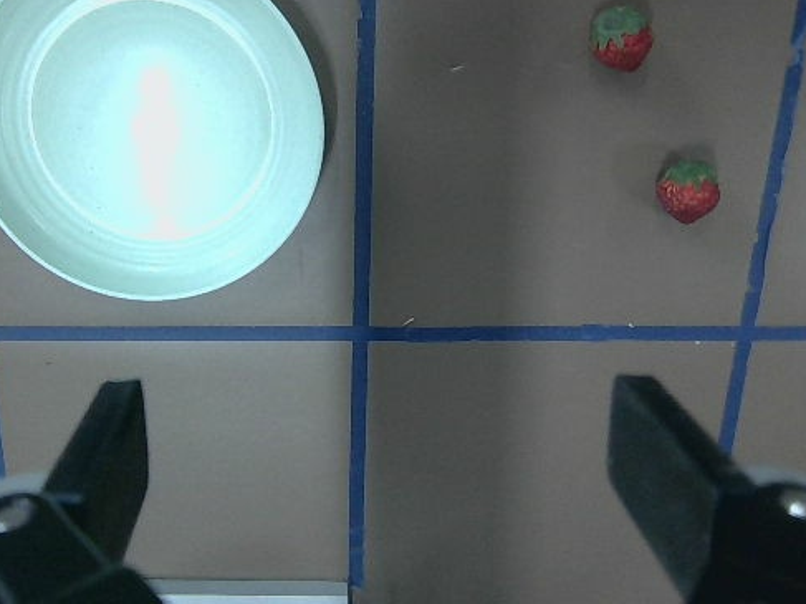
Question: Per the end effector's camera, does it need to go up or down to point at the plate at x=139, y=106? Tell me briefly.
Answer: That's a move up.

Question: What lateral offset separates the plate from the gripper's fingertips? Tell me briefly.
Answer: It's 12.0 cm left.

Question: Tell me the along-axis distance from the gripper's tips to the plate. Tell me briefly.
Answer: Something like 28.6 cm.

